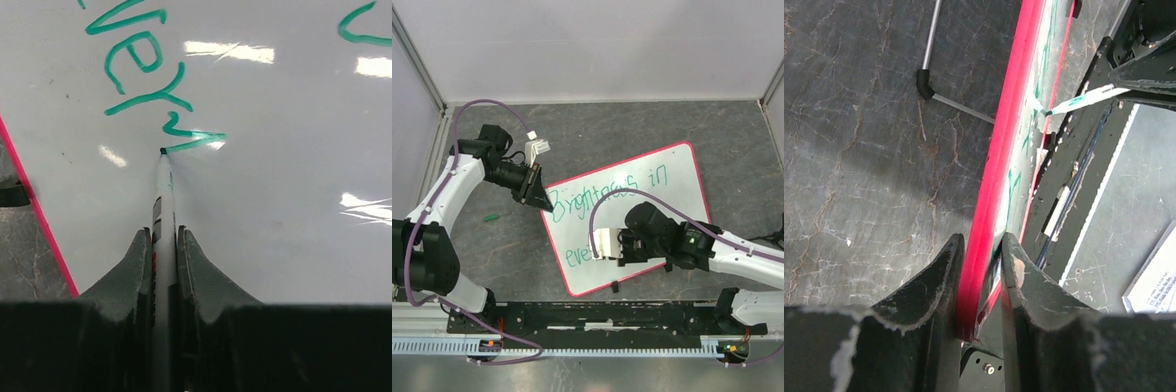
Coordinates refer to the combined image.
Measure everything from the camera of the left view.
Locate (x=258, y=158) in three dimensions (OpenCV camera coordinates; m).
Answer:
(0.030, -0.018, 0.174)

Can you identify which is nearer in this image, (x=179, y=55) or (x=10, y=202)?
(x=179, y=55)

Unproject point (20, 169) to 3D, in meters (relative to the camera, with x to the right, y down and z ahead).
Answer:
(-0.111, -0.017, 0.215)

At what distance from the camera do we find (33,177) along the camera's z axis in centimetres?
21.5

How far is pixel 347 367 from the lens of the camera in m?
0.031

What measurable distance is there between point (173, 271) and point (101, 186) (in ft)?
0.404

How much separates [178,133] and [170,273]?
102 millimetres

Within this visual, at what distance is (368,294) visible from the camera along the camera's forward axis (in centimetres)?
18.5

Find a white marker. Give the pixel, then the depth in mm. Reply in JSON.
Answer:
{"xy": [163, 192], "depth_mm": 158}

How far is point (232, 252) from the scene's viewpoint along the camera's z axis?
197 mm

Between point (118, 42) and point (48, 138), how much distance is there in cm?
7.1

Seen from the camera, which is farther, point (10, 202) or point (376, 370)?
point (10, 202)

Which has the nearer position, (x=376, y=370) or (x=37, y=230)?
(x=376, y=370)

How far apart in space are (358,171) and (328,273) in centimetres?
5.6

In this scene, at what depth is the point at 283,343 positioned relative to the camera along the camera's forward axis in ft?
0.103

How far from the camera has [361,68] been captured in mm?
150

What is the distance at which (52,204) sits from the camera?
218 mm

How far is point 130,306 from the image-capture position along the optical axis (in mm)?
68
